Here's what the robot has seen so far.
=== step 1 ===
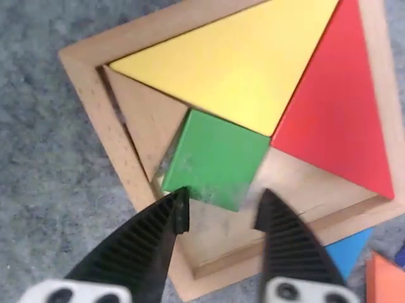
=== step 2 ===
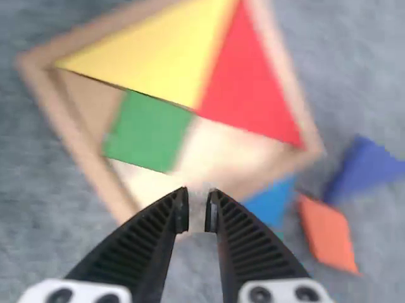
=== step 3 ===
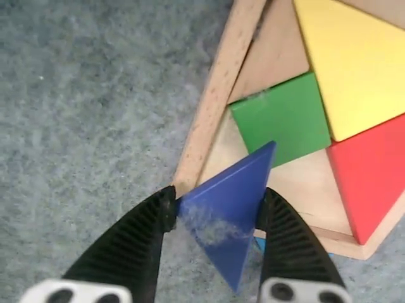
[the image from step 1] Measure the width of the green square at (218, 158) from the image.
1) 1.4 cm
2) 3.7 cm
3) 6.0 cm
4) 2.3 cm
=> 2
